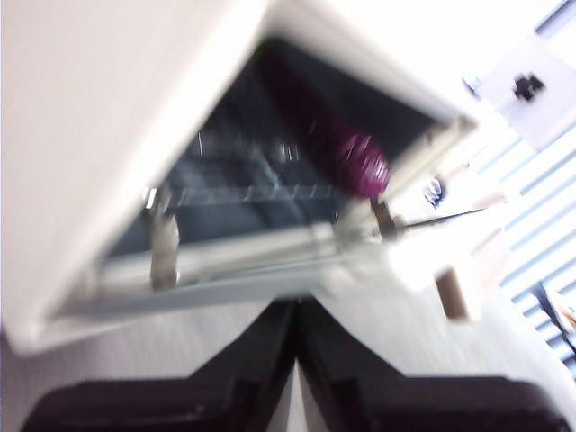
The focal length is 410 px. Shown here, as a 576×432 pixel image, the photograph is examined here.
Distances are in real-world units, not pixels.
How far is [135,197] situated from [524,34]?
1.327 m

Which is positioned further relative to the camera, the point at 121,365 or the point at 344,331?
the point at 121,365

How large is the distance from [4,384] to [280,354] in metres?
0.165

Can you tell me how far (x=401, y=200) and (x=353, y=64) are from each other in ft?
0.828

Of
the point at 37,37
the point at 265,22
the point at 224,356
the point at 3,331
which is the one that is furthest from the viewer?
the point at 3,331

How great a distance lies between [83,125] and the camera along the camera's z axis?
0.129m

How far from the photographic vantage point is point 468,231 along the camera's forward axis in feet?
0.615

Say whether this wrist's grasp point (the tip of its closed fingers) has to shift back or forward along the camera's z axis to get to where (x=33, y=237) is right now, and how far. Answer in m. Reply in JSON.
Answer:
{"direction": "forward", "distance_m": 0.028}

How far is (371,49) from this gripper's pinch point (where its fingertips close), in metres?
0.096

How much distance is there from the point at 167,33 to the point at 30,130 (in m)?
0.070

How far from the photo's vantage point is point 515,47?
1158mm

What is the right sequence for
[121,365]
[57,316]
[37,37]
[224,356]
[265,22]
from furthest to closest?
[121,365] → [57,316] → [37,37] → [265,22] → [224,356]

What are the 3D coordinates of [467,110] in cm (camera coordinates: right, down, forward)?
(11.9, -7.3, 28.2)

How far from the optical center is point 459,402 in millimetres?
52

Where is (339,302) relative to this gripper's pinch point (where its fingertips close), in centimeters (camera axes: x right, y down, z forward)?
(4.4, 5.7, 28.6)

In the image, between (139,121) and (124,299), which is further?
(124,299)

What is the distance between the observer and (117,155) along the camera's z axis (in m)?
0.124

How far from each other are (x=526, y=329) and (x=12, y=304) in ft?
2.822

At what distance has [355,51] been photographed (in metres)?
0.145

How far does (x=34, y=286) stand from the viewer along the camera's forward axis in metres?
0.157

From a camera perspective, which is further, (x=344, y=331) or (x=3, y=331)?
(x=3, y=331)

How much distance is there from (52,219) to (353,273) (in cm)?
10.6

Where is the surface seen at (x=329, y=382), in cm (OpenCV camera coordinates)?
(0.6, 3.0, 7.4)

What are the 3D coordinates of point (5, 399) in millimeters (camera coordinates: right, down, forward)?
(-129, 82, 182)

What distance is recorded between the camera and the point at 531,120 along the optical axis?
1127 mm

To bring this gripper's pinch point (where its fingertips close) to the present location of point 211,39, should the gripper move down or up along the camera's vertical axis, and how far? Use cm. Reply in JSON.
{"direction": "up", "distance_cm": 7.4}

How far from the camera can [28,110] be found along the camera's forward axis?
141mm
